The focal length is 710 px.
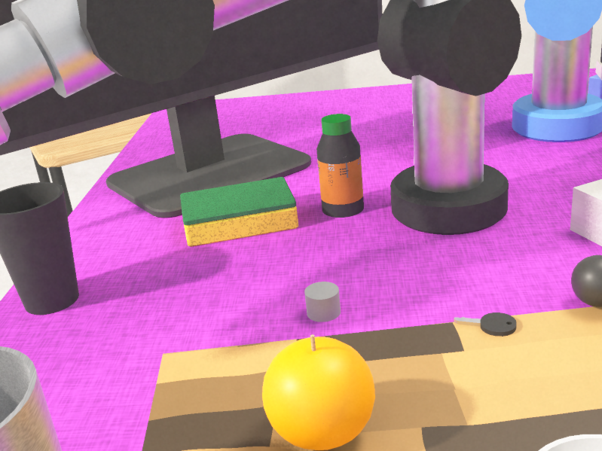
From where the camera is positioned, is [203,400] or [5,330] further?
[5,330]

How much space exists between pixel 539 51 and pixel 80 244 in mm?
583

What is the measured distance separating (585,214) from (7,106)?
48.7cm

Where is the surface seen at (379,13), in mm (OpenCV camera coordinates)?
(108, -292, 974)

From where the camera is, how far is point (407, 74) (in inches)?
26.14

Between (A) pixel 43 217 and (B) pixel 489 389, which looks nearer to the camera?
(B) pixel 489 389

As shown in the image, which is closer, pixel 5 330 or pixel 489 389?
pixel 489 389

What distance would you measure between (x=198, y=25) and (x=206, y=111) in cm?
38.6

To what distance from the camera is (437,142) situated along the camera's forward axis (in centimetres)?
66.1

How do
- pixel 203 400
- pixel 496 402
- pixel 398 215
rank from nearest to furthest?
1. pixel 496 402
2. pixel 203 400
3. pixel 398 215

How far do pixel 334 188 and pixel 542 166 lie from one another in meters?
0.26

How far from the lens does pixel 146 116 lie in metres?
1.80

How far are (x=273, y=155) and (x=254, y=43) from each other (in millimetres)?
140

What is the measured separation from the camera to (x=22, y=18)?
1.513ft

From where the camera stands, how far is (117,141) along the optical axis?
163.8 cm

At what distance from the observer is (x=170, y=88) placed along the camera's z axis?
2.671 feet

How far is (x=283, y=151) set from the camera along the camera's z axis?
35.67 inches

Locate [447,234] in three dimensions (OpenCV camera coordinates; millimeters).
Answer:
(140, 9, 676)

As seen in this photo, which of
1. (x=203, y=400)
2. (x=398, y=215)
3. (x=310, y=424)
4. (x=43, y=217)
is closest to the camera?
(x=310, y=424)

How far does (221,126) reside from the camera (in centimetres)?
106.3

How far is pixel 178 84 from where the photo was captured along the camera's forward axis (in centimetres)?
81.9

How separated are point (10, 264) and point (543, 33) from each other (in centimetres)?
63.2

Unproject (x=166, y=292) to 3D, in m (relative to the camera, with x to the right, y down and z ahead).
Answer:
(-0.120, 0.060, 0.630)
